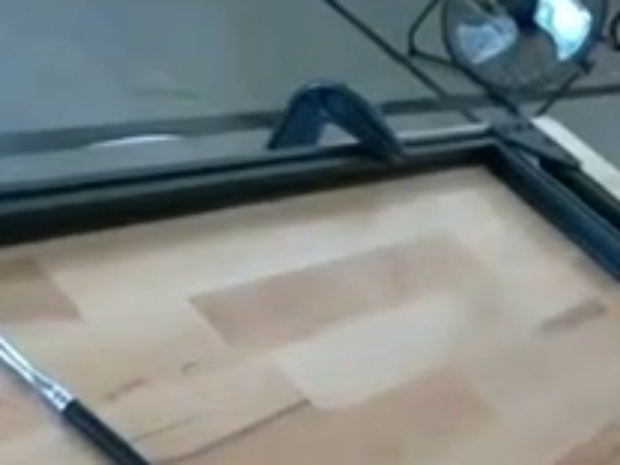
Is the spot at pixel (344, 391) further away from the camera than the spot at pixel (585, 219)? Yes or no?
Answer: no
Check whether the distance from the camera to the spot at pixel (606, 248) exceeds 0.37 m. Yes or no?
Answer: yes
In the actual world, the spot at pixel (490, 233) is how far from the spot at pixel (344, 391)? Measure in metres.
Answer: roughly 0.236 m
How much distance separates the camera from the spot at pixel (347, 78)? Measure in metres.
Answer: roughly 3.034 m
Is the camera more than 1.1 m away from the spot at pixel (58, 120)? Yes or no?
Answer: yes
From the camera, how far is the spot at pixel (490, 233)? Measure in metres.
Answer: roughly 0.644 m
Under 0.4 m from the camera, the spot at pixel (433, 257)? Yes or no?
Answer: no
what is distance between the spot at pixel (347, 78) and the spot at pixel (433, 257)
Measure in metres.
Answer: roughly 2.496 m
